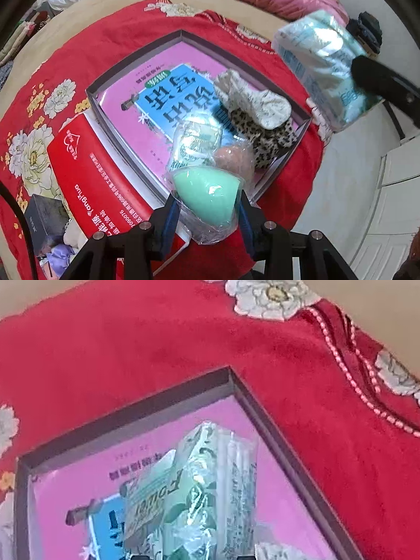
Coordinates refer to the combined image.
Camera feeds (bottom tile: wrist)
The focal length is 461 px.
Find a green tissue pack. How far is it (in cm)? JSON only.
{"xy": [194, 529], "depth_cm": 12.1}
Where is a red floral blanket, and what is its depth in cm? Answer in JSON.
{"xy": [133, 328], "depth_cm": 55.7}
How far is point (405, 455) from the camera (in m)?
0.33
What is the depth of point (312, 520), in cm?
32.2
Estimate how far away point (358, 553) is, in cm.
26.2
